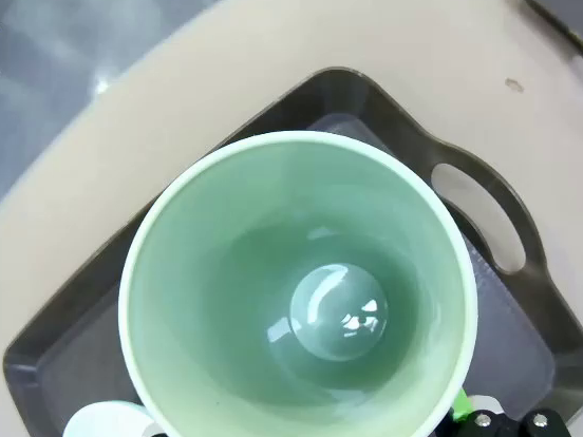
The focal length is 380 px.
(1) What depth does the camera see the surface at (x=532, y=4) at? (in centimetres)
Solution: 28.0 cm from the camera.
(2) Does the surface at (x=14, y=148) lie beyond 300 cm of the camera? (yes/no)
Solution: No.
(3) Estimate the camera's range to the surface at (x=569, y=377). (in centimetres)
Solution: About 20.0 cm.
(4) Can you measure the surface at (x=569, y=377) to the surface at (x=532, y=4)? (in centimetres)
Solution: roughly 33.3 cm
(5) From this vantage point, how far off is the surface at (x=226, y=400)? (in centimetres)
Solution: Estimated at 10.8 cm.
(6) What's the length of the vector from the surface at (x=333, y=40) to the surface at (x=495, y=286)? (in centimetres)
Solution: It comes to 22.4 cm.
